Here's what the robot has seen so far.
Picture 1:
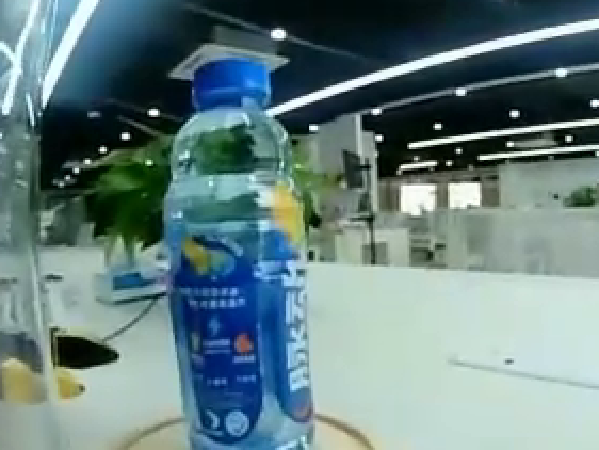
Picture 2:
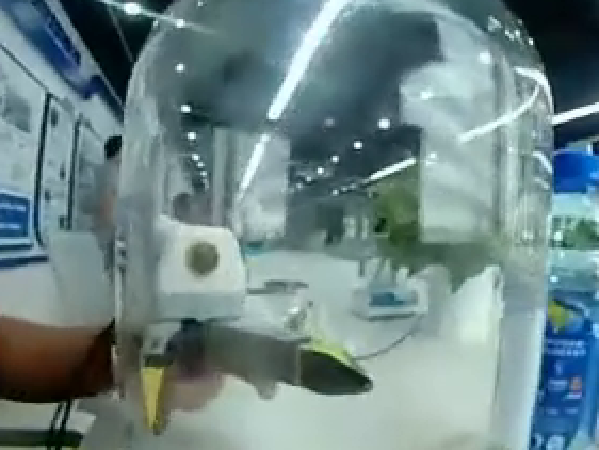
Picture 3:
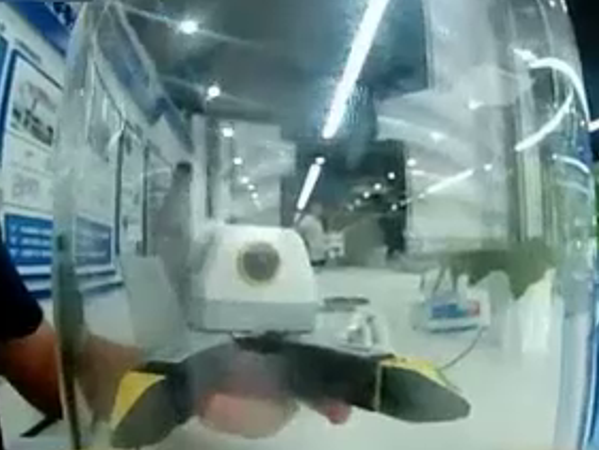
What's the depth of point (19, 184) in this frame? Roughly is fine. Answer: 1.85 m
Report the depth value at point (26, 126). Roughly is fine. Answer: 1.89 m
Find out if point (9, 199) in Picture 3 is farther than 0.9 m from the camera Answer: yes
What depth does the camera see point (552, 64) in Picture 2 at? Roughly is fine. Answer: 3.24 m
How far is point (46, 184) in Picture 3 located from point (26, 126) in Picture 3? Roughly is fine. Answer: 0.35 m
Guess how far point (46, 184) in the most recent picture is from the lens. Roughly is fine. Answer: 2.11 m
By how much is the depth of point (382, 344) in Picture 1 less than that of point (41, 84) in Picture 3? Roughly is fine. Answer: 1.52 m
